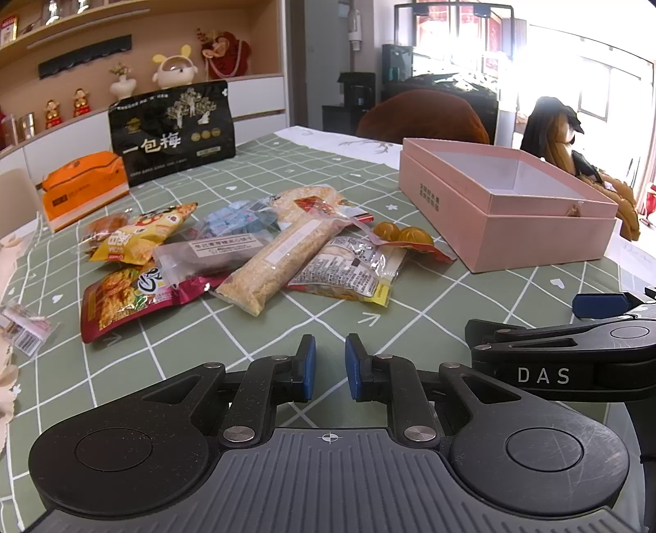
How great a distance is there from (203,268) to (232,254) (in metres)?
0.026

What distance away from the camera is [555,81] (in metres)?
2.417

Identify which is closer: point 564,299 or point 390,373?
point 390,373

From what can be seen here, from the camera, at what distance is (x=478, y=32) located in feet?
8.003

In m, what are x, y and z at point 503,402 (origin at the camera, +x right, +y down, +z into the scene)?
(0.046, 0.034, 0.065)

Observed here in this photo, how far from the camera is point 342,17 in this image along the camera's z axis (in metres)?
2.011

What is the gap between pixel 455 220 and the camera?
0.242 meters

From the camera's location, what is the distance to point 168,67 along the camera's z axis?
104.1 centimetres

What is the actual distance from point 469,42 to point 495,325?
3.773m

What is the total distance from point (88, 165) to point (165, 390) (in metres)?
0.470

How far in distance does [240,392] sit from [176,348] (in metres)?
0.115

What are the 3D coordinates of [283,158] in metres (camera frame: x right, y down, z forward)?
(-0.076, -0.195, 0.502)

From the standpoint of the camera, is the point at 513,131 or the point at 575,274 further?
the point at 513,131

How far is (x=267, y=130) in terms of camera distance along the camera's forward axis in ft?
4.462

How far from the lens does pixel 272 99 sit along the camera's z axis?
1.306m

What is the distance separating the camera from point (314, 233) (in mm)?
232

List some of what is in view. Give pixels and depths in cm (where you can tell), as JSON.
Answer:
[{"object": "small wrapper", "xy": [25, 328]}, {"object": "orange box", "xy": [82, 189], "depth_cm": 34.3}, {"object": "long grain bar", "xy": [279, 258], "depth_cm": 20.8}, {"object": "red chip bag", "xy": [123, 299], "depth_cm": 17.9}, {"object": "yellow bag", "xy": [140, 238], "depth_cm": 23.0}]

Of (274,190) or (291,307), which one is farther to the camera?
(274,190)
